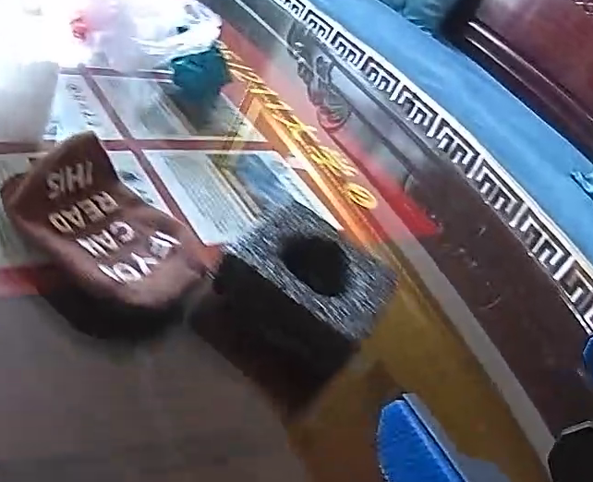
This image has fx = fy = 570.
For my depth test, please say which of the teal crumpled wad and the spot at column 102, row 395 is the farther object.
Answer: the teal crumpled wad
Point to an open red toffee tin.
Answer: not in frame
